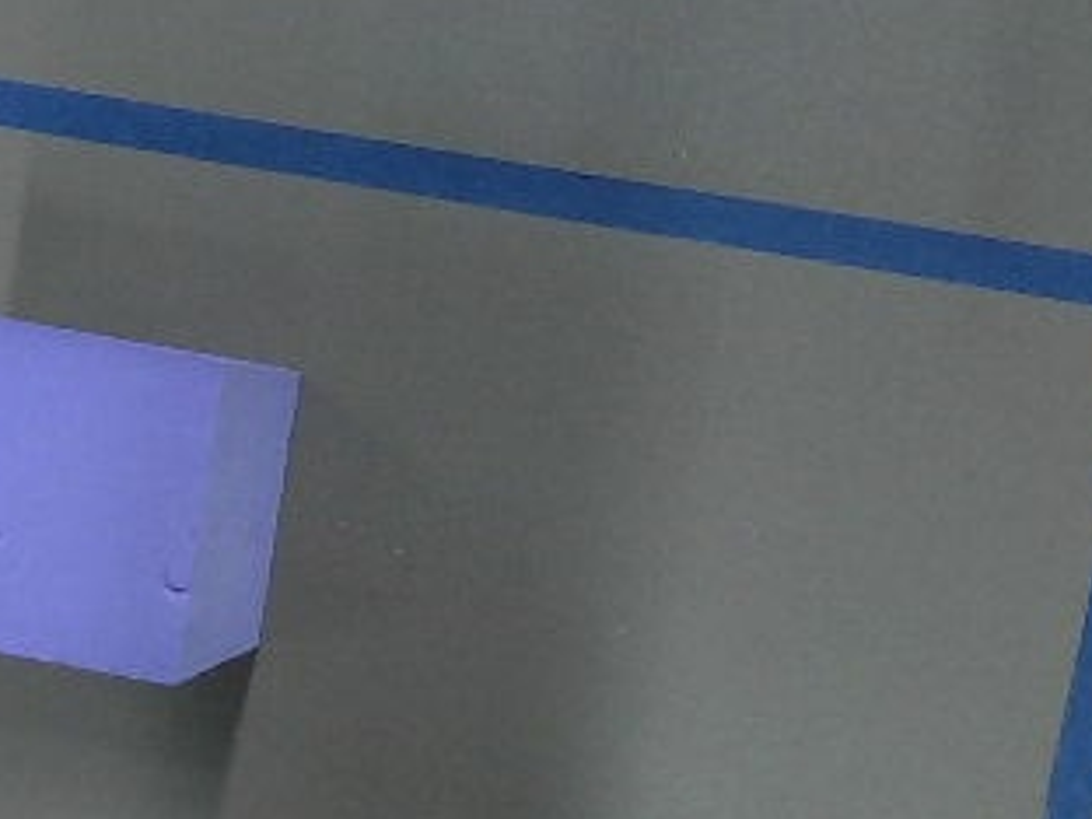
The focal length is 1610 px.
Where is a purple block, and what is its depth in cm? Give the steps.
Location: (78, 481)
Opposite edges: (48, 659), (107, 338)
Size in the image = sqrt((107 - 48)^2 + (659 - 338)^2) = 326 px
Physical size ≈ 5.9 cm
Distance = focal length * physical size / size in the image = 1610 * 5.9 / 326 = 29.1 cm
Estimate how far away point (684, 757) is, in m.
0.343
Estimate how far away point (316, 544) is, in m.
0.350
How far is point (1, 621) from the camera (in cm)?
29.7
